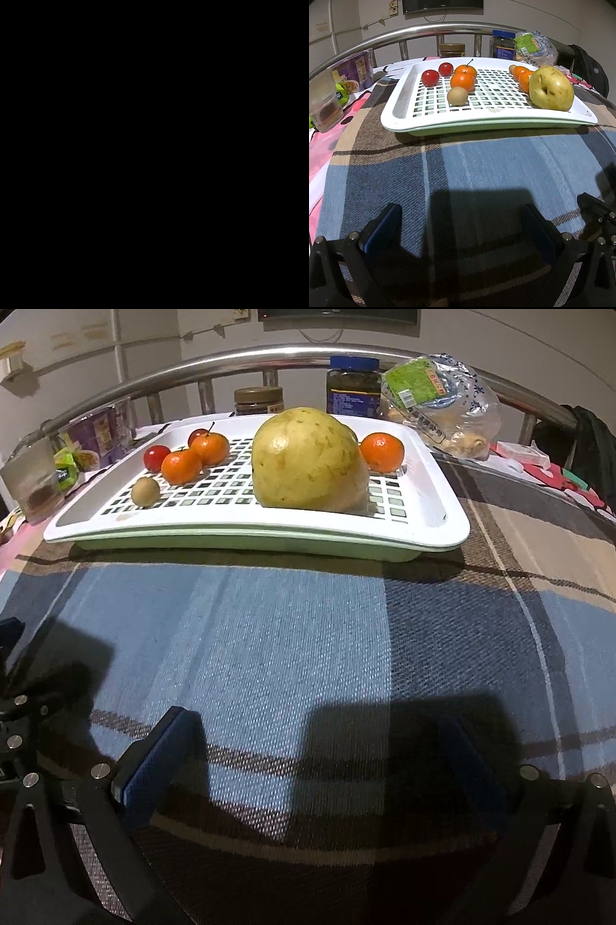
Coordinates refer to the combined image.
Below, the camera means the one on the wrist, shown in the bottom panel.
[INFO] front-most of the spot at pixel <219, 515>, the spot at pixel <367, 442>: spot at pixel <219, 515>
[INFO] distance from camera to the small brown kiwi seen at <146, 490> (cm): 19
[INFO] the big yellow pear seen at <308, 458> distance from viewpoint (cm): 13
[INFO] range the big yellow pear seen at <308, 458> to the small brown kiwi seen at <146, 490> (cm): 14
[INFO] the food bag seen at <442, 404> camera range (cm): 27
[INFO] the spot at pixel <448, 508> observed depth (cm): 15
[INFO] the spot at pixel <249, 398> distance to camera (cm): 32
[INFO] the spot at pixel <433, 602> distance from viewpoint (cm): 15
